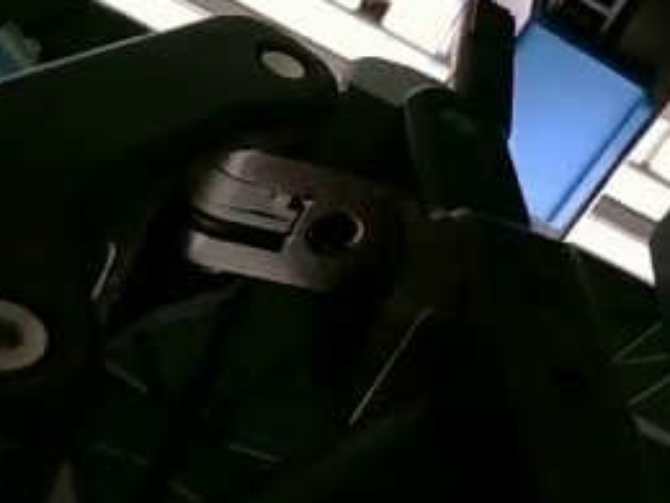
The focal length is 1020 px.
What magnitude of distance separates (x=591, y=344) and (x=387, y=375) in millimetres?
23

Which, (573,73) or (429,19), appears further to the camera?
(429,19)

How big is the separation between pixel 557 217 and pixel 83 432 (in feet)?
0.30

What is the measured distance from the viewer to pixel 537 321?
85mm

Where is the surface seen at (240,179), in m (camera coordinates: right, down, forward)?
(-0.009, -0.007, 0.103)

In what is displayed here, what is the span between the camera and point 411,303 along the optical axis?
10.0 centimetres

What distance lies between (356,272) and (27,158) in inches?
1.41

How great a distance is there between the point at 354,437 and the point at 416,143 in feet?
0.13

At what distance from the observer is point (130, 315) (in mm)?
101

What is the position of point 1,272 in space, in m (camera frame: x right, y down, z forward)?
(-0.023, 0.001, 0.076)

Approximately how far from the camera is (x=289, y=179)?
10.4 cm

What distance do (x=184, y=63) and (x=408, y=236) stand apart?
28 mm

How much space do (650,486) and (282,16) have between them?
25.7 cm

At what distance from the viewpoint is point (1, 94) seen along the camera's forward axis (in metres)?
0.09

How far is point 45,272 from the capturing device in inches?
3.04

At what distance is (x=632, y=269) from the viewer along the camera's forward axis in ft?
1.11

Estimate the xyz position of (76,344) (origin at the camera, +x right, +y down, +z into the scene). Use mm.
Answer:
(-17, 6, 73)

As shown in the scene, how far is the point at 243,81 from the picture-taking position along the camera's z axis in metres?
0.10

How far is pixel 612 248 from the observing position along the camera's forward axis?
334mm
